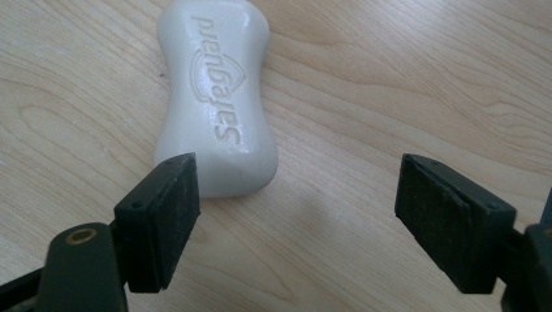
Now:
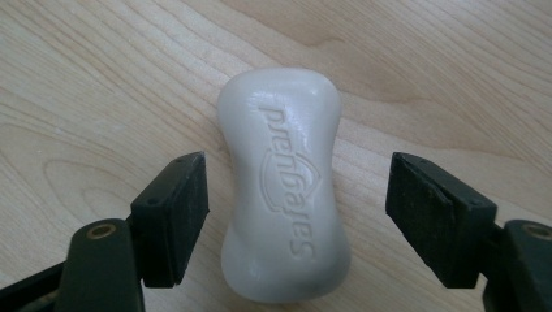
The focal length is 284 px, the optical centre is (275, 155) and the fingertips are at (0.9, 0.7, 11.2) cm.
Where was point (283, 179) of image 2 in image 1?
[210, 74]
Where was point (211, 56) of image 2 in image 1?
out of view
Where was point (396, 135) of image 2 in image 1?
[324, 71]
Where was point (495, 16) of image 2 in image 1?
out of view
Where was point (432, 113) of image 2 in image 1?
[355, 55]
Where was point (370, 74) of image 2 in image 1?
[300, 21]
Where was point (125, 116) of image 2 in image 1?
[70, 43]
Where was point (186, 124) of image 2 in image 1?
[130, 52]
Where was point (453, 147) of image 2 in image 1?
[375, 83]
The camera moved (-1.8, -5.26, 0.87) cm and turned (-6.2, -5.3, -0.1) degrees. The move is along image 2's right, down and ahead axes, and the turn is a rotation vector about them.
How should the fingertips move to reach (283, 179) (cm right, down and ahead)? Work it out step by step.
Same point in image 1: (210, 74)
Lens distortion: small
Corrected for the turn = (210, 74) rotated by (6.2, 5.3, 0.1) degrees = (235, 41)
Shift in y = 41 - 179 = -138 px
Pixels from centre = 41 - 155 = -114 px
Depth = (focal length * move down - pixels from centre * move ahead) / shift = (284 * (-5.26) - (-114) * 0.87) / (-138) = (-1493.84 - (-99.18)) / (-138) = -1394.66 / (-138) = 10.1 cm
Right of the camera = (x - centre x) * depth / focal length = (283 - 275) * 10.1 / 284 = 0.3 cm
Down from the camera = (y - centre y) * depth / focal length = (179 - 155) * 10.1 / 284 = 0.9 cm
From the fingertips = (right, down, depth) - fingertips = (0.3, 0.9, 10.1) - (0.9, 0.7, 11.2) = (-0.6, 0.2, -1.1) cm
Between the fingers? yes
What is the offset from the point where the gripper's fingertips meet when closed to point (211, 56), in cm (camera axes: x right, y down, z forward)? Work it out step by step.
Same point in image 1: out of view, so can't triangulate
Depth: about 13.7 cm
Right of the camera = (x - centre x) * depth / focal length = (211 - 275) * 13.7 / 284 = -3.1 cm
Down from the camera = (y - centre y) * depth / focal length = (56 - 155) * 13.7 / 284 = -4.8 cm
From the fingertips = (right, down, depth) - fingertips = (-3.1, -4.8, 13.7) - (0.9, 0.7, 11.2) = (-4.0, -5.5, 2.5) cm
Between the fingers? no
